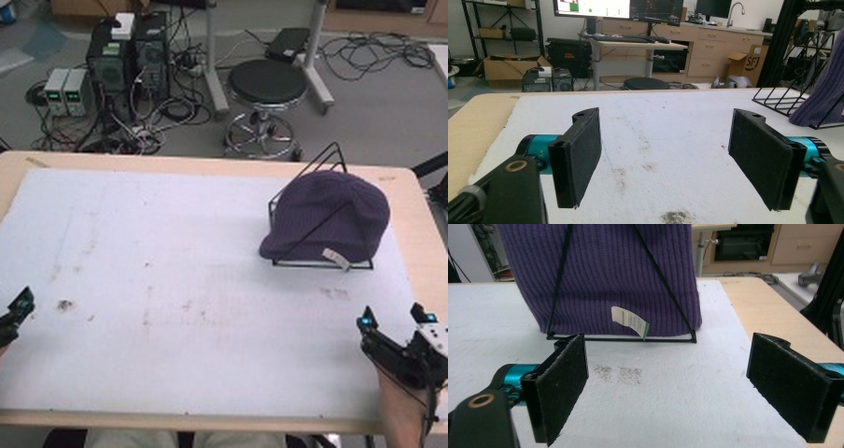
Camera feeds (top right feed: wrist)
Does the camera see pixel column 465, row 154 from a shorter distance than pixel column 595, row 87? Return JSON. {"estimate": true}
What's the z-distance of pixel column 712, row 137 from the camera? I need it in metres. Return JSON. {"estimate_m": 0.325}
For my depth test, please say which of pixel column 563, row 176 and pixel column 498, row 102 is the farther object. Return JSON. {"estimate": "pixel column 498, row 102"}
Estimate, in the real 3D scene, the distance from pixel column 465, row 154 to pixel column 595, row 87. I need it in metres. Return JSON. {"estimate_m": 1.706}
